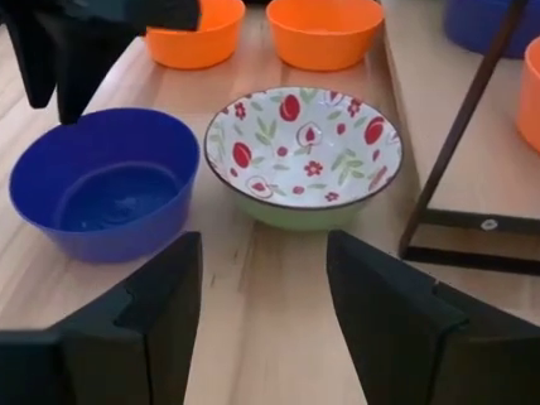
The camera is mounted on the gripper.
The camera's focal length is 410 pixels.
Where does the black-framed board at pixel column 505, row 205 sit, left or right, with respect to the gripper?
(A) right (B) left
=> A
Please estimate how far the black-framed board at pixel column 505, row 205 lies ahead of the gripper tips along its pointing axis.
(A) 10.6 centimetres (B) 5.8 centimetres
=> A
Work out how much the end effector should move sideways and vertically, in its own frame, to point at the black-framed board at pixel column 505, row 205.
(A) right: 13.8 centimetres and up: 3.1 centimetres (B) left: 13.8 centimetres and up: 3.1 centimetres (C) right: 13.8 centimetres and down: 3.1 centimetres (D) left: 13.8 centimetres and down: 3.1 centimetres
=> C
